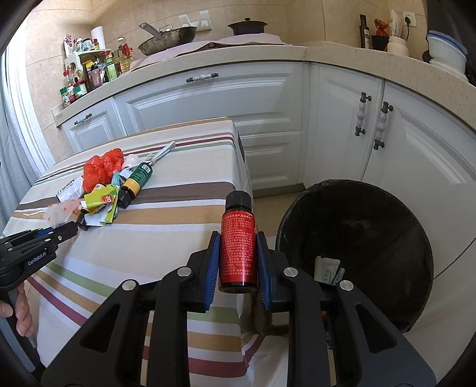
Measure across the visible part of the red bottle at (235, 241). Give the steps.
Physical size ≈ 2.2 cm
Opposite edges: (220, 242), (256, 241)
Size in pixels = √((256 - 220)² + (242 - 241)²) = 36 px
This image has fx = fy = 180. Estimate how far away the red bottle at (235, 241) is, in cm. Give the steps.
Depth = focal length × physical size / size in pixels = 180 × 2.2 / 36 = 11.0 cm
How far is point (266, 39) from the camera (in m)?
0.543
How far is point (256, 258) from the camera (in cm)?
10.5
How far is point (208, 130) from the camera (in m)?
0.342
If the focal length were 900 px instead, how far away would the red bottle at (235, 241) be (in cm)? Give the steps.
Depth = focal length × physical size / size in pixels = 900 × 2.2 / 36 = 55.0 cm
